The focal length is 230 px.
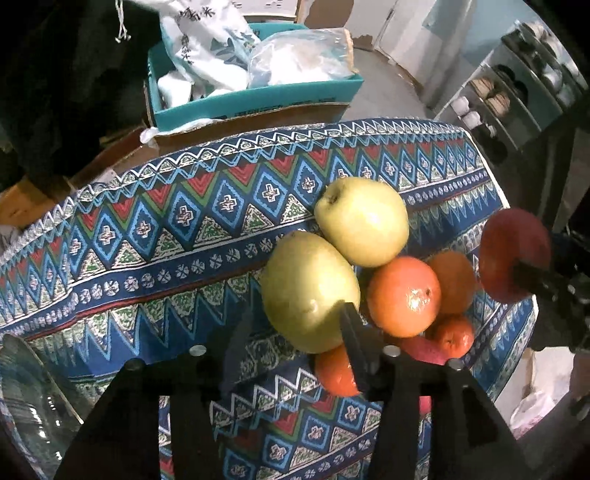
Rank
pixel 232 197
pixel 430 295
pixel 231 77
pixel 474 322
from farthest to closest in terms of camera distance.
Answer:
pixel 231 77 > pixel 474 322 > pixel 232 197 > pixel 430 295

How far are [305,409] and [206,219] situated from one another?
0.17 m

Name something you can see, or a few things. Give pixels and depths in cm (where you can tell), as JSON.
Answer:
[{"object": "dark red apple", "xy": [513, 255]}, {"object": "glass bowl", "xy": [26, 399]}, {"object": "patterned cloth", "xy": [166, 229], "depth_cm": 15.5}, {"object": "yellow apple", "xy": [363, 222], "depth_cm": 14.5}]

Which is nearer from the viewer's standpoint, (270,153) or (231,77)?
(270,153)

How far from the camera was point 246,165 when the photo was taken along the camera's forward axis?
0.585 ft

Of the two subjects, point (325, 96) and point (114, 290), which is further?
point (325, 96)

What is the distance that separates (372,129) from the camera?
223 mm

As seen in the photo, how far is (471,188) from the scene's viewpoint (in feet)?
0.87

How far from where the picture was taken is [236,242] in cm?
17.3

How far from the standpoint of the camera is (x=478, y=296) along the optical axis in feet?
0.73

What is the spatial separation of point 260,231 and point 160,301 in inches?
3.76

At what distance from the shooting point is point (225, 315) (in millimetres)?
157

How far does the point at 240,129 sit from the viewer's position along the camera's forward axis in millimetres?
301

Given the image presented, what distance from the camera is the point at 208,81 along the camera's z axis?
0.861 ft

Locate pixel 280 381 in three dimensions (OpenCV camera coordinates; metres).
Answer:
(-0.010, 0.101, 0.152)

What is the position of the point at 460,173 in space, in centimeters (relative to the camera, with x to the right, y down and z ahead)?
(26.0, -11.8, 26.8)

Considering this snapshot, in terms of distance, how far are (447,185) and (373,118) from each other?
0.461ft

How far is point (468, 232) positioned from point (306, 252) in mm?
265
